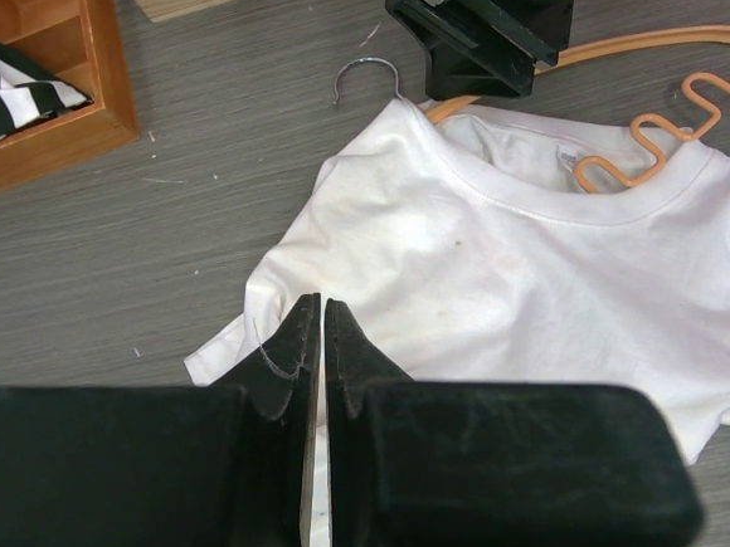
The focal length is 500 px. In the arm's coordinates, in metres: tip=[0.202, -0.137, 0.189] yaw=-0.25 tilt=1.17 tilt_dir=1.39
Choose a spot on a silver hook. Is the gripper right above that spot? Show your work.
Silver hook: at (361, 60)
Spot straight below the gripper: (366, 354)
Gap right in the image ≈ 0.000 m
Gap up in the image ≈ 0.216 m
Image right, in the arm's axes = (cos(yaw), sin(yaw)) = (cos(-0.25), sin(-0.25)) = (0.969, -0.247)
Image up, in the arm's axes = (-sin(yaw), cos(yaw)) = (0.247, 0.969)
Move = gap right × image right + gap up × image up = 0.000 × (0.969, -0.247) + 0.216 × (0.247, 0.969) = (0.053, 0.209) m
Goal = tip + move = (0.202, -0.137) + (0.053, 0.209) = (0.255, 0.072) m
Distance to move = √(0.053² + 0.209²) = 0.216 m
Lined up (within 0.02 m)? 0.216 ≥ 0.02, so no
